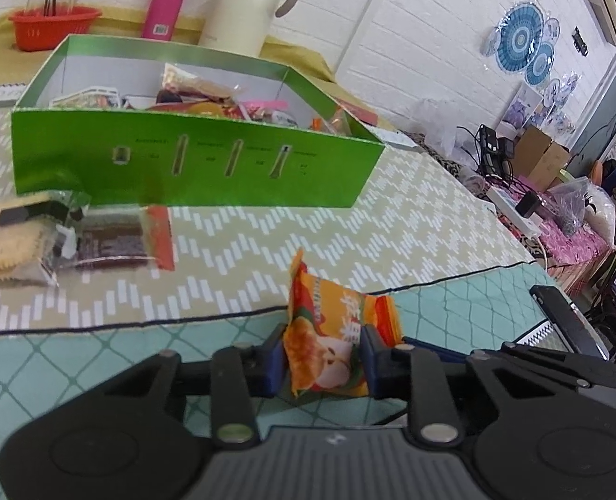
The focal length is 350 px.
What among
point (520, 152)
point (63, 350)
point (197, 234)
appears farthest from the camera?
point (520, 152)

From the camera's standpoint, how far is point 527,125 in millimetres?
1366

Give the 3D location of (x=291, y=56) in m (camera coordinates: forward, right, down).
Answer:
(0.733, -0.048, -0.456)

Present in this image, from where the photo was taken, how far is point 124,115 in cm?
16.6

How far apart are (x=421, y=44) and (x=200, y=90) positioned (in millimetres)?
840

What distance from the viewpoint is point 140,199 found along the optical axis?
21.2 cm

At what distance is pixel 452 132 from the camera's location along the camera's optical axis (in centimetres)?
95.0

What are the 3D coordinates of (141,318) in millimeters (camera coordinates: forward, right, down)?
(160, -85, 34)

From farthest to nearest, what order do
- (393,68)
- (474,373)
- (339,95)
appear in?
(393,68) → (339,95) → (474,373)

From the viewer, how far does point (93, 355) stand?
0.440ft

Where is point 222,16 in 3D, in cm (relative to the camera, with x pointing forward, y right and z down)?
(54.2, -17.3, -44.1)

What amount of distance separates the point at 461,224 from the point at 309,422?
0.33 metres

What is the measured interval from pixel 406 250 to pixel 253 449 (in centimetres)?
27.1

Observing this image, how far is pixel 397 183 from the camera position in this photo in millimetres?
418

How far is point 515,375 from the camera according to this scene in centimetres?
7.7

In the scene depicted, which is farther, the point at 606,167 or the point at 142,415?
the point at 606,167

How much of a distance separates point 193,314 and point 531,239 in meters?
0.87

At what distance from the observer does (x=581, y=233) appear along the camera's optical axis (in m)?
1.22

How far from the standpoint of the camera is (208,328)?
17.3 centimetres

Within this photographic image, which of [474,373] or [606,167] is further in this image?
[606,167]

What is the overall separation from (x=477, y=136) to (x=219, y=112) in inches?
40.12

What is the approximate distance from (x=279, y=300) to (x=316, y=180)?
0.369 feet
